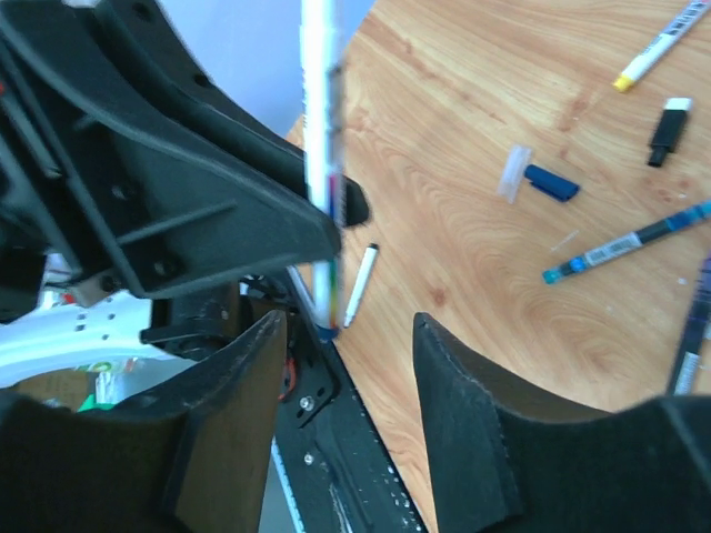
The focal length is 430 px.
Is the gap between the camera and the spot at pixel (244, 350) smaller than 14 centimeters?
Yes
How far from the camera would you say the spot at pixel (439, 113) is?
40.2 centimeters
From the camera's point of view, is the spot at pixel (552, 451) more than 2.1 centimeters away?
Yes
